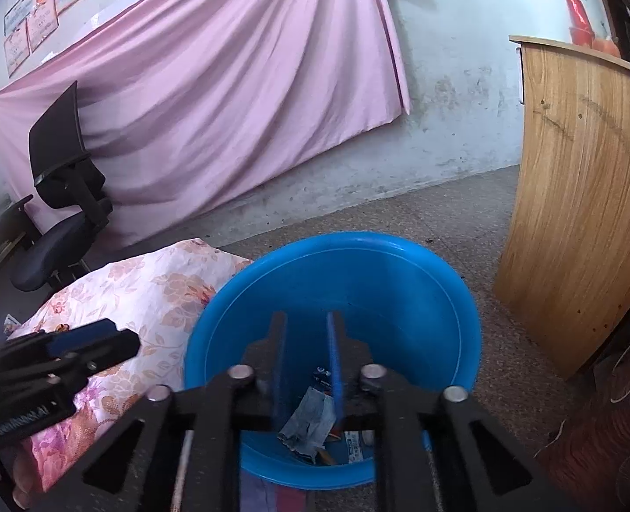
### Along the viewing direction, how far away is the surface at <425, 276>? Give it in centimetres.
~24.9 cm.

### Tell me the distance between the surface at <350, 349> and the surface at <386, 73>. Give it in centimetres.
~105.6 cm.

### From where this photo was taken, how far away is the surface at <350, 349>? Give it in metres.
~0.094 m.

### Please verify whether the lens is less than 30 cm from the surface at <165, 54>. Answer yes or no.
No.

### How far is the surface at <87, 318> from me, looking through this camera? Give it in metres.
~0.251 m.

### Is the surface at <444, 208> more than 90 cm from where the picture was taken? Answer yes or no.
Yes.

